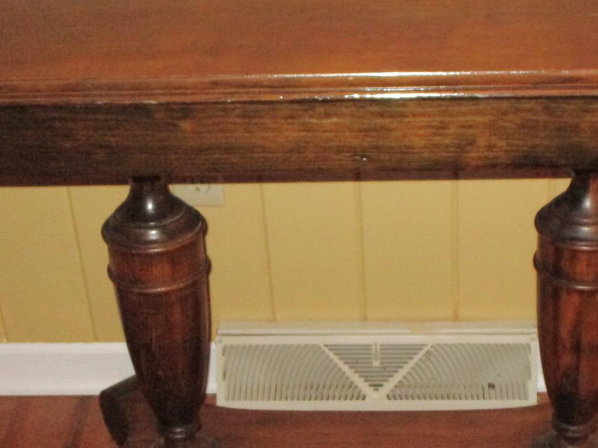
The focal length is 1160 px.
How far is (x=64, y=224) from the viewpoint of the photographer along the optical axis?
171cm

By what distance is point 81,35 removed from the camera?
1077 mm

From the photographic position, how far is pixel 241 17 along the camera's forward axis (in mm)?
1090

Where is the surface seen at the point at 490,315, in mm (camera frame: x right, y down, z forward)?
(287, 137, 1727)

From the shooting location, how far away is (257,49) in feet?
3.37

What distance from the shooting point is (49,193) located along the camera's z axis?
5.52ft

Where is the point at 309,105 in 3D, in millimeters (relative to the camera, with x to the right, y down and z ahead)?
(9, -101, 994)

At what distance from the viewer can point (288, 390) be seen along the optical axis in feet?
5.51

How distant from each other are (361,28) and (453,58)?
0.34 feet

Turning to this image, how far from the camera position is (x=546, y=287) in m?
1.27

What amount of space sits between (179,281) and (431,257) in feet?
1.62

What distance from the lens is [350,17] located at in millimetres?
1069

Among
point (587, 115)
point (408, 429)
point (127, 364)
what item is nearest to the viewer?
point (587, 115)

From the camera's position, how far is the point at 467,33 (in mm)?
1023

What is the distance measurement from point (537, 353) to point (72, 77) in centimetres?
95

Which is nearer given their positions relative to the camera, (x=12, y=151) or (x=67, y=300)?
(x=12, y=151)

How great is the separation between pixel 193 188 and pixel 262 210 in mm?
101

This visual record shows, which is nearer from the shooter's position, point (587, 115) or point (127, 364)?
point (587, 115)

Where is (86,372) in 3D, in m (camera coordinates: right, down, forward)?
(-0.33, 0.23, 1.84)

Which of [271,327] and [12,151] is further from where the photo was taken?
[271,327]

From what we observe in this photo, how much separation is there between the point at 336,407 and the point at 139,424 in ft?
0.92

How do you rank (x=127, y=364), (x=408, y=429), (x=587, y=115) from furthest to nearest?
1. (x=127, y=364)
2. (x=408, y=429)
3. (x=587, y=115)

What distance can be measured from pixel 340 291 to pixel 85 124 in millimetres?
759
